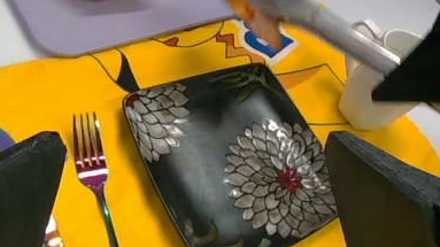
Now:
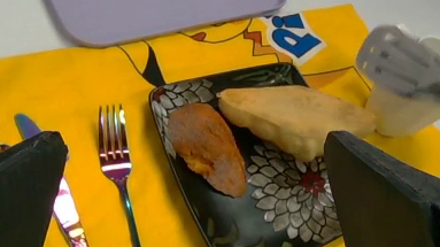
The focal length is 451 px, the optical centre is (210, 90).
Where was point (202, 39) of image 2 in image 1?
[175, 44]
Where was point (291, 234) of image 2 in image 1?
[269, 231]
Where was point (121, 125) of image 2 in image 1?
[96, 132]
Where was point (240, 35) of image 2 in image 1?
[213, 38]
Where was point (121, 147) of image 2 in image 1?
[96, 154]
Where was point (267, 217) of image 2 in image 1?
[245, 215]
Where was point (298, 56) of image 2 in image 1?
[270, 56]
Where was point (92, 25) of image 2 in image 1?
[64, 36]
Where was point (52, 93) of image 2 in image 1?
[25, 104]
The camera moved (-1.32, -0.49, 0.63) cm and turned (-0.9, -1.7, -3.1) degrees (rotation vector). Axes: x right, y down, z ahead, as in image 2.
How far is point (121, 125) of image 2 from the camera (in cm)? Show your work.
Match in image 1: (96, 132)
Lens distortion: small
Corrected for the turn = (96, 132) rotated by (0.9, 1.7, 3.1) degrees = (108, 119)
Disparity in x = 108 - 121 = -13 px
Pixels from centre = 108 - 210 = -102 px
Depth = (focal length * move right - pixels from centre * move ahead) / disparity = (451 * (-1.32) - (-102) * 0.63) / (-13) = (-595.32 - (-64.26)) / (-13) = -531.06 / (-13) = 40.9 cm
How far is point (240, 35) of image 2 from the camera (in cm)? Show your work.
Match in image 1: (213, 38)
Lens distortion: small
Corrected for the turn = (213, 38) rotated by (0.9, 1.7, 3.1) degrees = (229, 31)
Disparity in x = 229 - 240 = -11 px
Pixels from centre = 229 - 210 = 19 px
Depth = (focal length * move right - pixels from centre * move ahead) / disparity = (451 * (-1.32) - 19 * 0.63) / (-11) = (-595.32 - 11.97) / (-11) = -607.29 / (-11) = 55.2 cm
